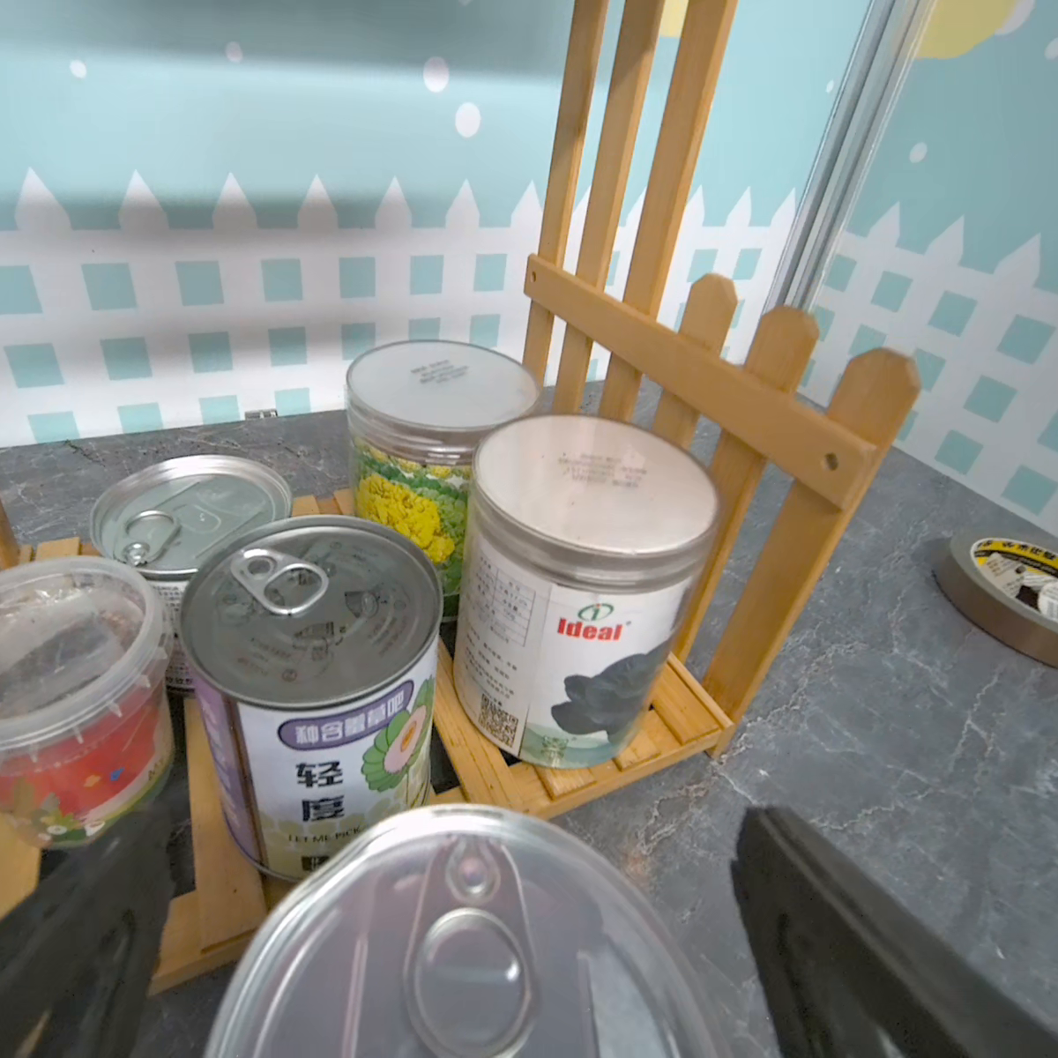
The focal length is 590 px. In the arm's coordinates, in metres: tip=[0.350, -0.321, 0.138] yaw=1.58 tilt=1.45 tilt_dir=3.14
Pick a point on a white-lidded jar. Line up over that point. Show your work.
White-lidded jar: pixel (592, 501)
Spot straight below the gripper: (442, 886)
Offset right in the picture ~ 0.047 m
Offset up in the picture ~ 0.109 m
Picture right, in the arm's axes = (cos(yaw), sin(yaw)) = (cos(1.58), sin(1.58)) = (-0.009, 1.000)
Picture up, in the arm's axes = (-sin(yaw), cos(yaw)) = (-1.000, -0.009)
Move = offset right * picture right + offset up * picture up = 0.047 * (-0.009, 1.000) + 0.109 * (-1.000, -0.009) = (-0.109, 0.046) m
Goal = tip + move = (0.350, -0.321) + (-0.109, 0.046) = (0.241, -0.275) m
Length of the move = sqrt((-0.109)**2 + 0.046**2) = 0.118 m
Already lined up (within 0.02 m)? 0.118 >= 0.02, so no
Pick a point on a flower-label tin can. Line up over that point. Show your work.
Flower-label tin can: pixel (310, 611)
Spot straight below the gripper: (442, 886)
Offset right in the picture ~ -0.037 m
Offset up in the picture ~ 0.076 m
Picture right, in the arm's axes = (cos(yaw), sin(yaw)) = (cos(1.58), sin(1.58)) = (-0.009, 1.000)
Picture up, in the arm's axes = (-sin(yaw), cos(yaw)) = (-1.000, -0.009)
Move = offset right * picture right + offset up * picture up = -0.037 * (-0.009, 1.000) + 0.076 * (-1.000, -0.009) = (-0.076, -0.038) m
Goal = tip + move = (0.350, -0.321) + (-0.076, -0.038) = (0.274, -0.359) m
Length of the move = sqrt((-0.076)**2 + (-0.038)**2) = 0.085 m
Already lined up (within 0.02 m)? 0.085 >= 0.02, so no
